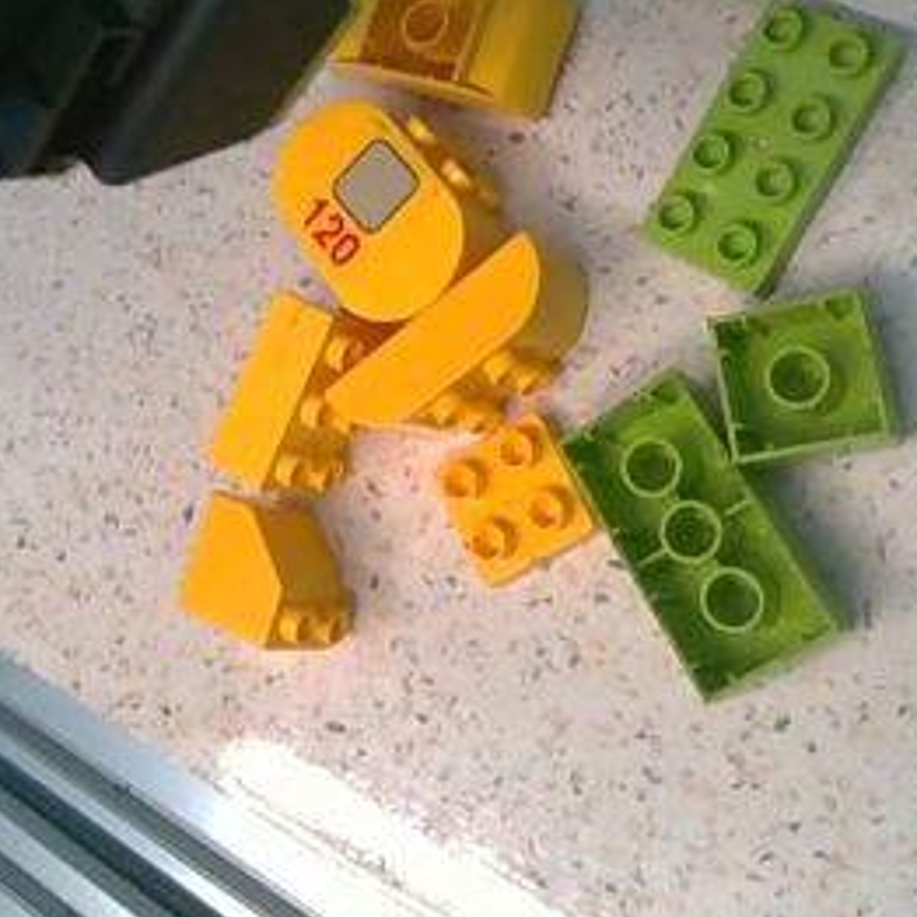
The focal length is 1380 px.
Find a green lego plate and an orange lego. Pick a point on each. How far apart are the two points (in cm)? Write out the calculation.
Green lego plate: pixel (708, 554), depth: about 28.5 cm
Orange lego: pixel (460, 33), depth: about 34.9 cm
Gap in the image plane: about 12.8 cm
Depth gap = 34.9 - 28.5 = 6.4 cm
Distance = sqrt(gap in the image plane^2 + depth gap^2) = sqrt(12.8^2 + 6.4^2) = 14.3 cm
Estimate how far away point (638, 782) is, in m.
0.305
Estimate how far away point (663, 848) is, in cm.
29.9
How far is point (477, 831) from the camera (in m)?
0.323
